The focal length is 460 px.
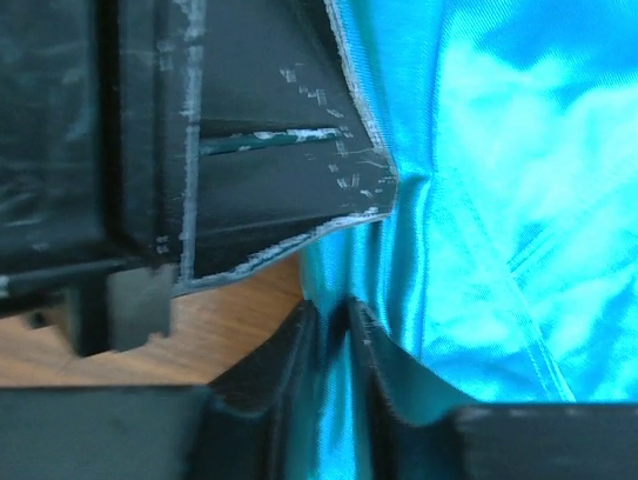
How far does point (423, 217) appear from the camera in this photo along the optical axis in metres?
0.143

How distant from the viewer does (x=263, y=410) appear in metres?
0.068

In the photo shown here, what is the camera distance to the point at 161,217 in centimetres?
6.1

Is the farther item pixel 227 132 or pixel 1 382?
pixel 1 382

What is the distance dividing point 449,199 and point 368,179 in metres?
0.039

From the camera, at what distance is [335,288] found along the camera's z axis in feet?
0.468

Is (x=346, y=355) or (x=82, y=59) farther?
(x=346, y=355)

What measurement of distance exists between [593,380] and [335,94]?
152mm

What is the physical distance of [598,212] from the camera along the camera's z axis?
15.5cm

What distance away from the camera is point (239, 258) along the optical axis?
0.082 metres

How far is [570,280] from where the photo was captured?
160mm

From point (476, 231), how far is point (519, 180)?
0.071 feet

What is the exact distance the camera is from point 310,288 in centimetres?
14.2

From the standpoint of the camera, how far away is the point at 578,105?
0.145 meters

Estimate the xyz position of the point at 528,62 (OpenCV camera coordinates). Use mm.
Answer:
(64, -54, 140)

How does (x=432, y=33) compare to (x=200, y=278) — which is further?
(x=432, y=33)

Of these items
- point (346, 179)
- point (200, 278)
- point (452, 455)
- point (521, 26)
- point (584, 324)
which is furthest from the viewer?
point (584, 324)

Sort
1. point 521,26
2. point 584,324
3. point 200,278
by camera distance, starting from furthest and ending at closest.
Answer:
point 584,324 > point 521,26 > point 200,278

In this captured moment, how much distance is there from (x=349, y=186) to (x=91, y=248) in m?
0.075

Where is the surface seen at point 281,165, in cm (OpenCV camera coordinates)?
(-0.8, -1.5, 9.5)

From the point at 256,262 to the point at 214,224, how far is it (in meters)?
0.011

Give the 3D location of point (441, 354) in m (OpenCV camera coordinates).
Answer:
(0.043, 0.040, 0.158)

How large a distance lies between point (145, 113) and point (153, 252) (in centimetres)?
1.8
